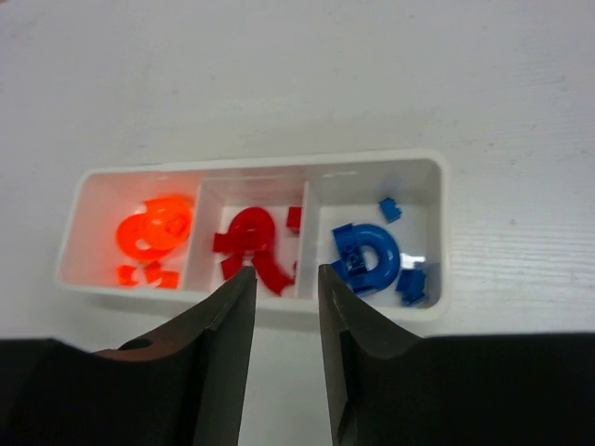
Which has the lower depth value, pixel (258, 302) or pixel (204, 203)? pixel (258, 302)
Between pixel (445, 242) and pixel (469, 299), which is at greater depth? pixel (469, 299)
i need the depth for pixel (388, 155)
(Unit: centimetres) 21.8
how far pixel (153, 351) from pixel (388, 155)
(Unit: centimetres) 18.3
Less than 1 centimeter from the camera: is that where pixel (429, 392) is? Return a boolean. false
Say the depth of pixel (153, 351). (Unit: centimetres) 6.7
Not the pixel distance, the real one: how far is pixel (258, 302) from pixel (204, 203)? (Unit: centimetres) 10.4
